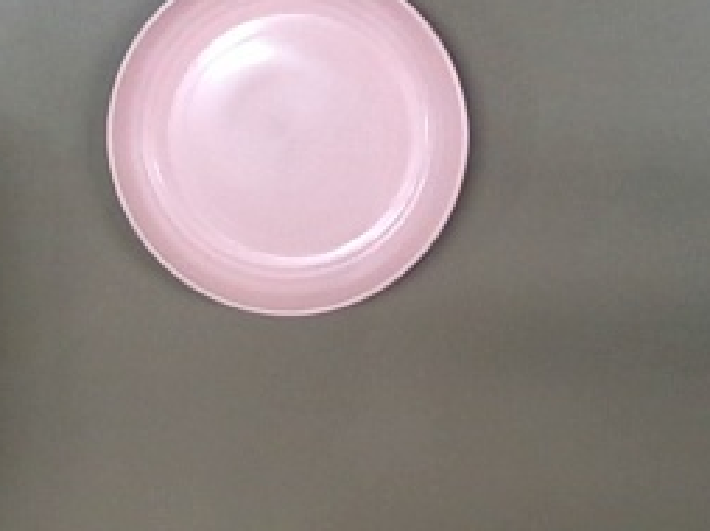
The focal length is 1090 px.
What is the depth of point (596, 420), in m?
0.631
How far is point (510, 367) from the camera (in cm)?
63.0
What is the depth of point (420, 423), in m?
0.638
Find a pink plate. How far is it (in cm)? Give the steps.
Position in the image: (289, 138)
Endpoints: (107, 135), (468, 135)
Span in the image = 468 - 107 = 361 px
Real span ≈ 20.2 cm
Depth = focal length × real span / span in the image = 1090 × 20.2 / 361 = 61.0 cm
